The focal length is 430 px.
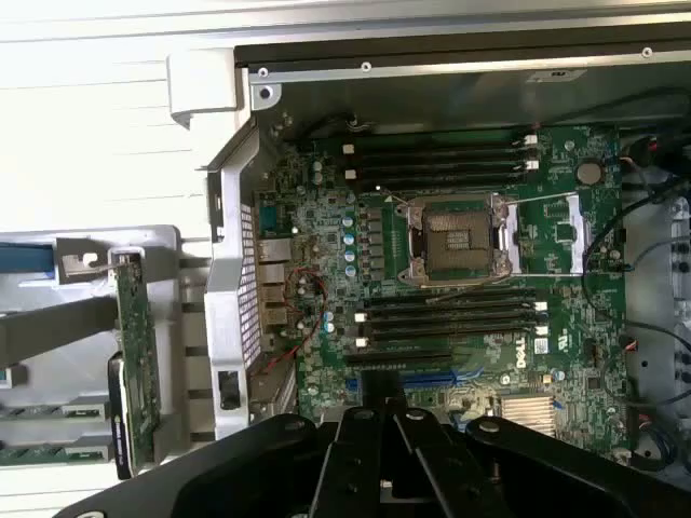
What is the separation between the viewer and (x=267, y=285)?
34.0 centimetres

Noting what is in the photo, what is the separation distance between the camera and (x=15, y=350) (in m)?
0.257

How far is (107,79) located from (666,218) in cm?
50.4

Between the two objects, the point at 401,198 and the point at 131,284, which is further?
the point at 401,198

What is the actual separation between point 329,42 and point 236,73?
4.8 cm

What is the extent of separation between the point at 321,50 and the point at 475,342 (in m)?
0.266

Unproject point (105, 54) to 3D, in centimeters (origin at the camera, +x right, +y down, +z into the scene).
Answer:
(-21.2, -18.5, 37.1)

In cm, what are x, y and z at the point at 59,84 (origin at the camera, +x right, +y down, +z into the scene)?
(-25.3, -15.9, 37.2)

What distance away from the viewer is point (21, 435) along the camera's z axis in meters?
0.368

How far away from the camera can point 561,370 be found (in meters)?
0.368

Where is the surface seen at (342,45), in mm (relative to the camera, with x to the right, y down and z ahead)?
(-1, -106, 206)

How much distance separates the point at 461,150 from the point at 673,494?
12.29 inches

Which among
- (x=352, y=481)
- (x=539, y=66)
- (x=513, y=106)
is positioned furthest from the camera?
(x=513, y=106)

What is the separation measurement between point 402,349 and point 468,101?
20.3 cm

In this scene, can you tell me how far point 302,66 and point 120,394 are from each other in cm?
25.4

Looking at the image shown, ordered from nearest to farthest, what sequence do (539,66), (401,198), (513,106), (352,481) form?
(352,481), (539,66), (513,106), (401,198)

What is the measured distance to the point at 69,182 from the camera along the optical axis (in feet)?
1.232

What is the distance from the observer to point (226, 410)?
212 millimetres

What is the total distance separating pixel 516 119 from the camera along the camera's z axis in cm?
33.2

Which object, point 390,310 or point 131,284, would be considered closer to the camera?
point 131,284

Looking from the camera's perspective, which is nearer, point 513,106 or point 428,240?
point 513,106

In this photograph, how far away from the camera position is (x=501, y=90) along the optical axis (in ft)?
0.848

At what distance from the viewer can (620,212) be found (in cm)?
35.7
